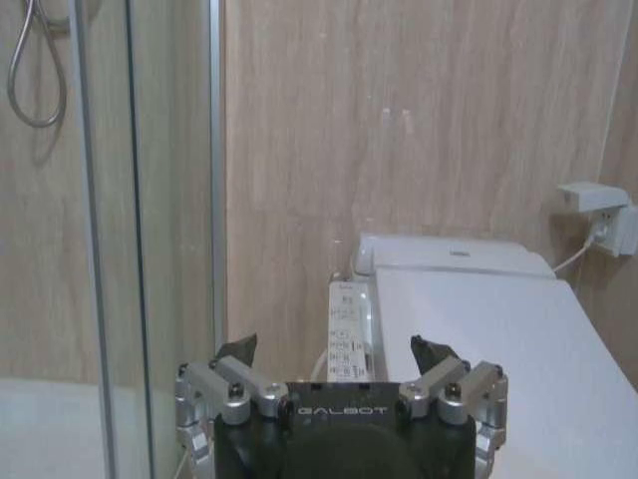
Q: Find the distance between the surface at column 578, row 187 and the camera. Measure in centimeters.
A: 82.2 centimeters
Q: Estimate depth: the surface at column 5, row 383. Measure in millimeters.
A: 1015 millimeters
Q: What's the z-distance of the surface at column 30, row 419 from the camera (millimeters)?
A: 975 millimeters
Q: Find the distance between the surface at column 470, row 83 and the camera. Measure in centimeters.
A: 87.7 centimeters
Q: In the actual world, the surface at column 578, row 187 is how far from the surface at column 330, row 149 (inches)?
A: 25.4 inches
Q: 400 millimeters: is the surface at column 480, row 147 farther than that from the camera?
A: yes
